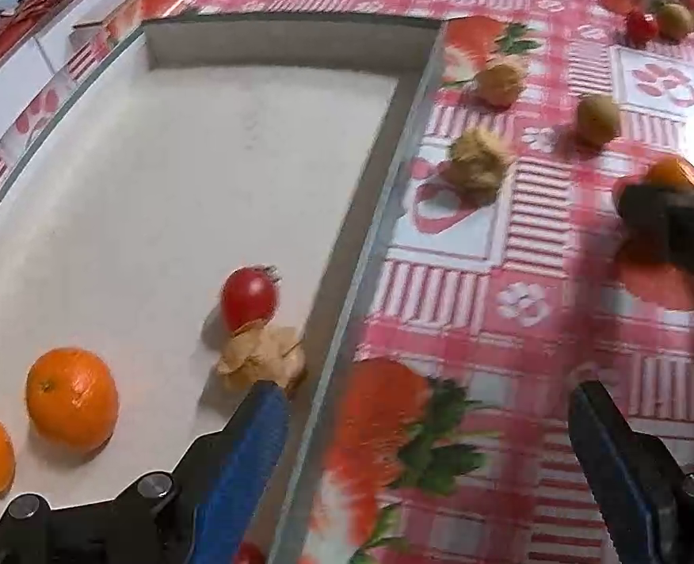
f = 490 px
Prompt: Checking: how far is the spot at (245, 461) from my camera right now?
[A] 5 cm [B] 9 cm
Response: [B] 9 cm

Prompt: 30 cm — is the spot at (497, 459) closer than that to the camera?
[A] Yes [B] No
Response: [A] Yes

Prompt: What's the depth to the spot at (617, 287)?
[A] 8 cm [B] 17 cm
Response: [B] 17 cm

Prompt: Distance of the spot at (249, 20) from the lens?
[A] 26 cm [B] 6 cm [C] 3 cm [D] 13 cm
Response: [A] 26 cm

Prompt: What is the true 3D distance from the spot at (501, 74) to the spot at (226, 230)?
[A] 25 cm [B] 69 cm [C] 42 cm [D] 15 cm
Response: [D] 15 cm

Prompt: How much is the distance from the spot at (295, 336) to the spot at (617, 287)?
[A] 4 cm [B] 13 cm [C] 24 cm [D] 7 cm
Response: [B] 13 cm

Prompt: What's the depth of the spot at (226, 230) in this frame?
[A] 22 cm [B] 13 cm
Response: [A] 22 cm

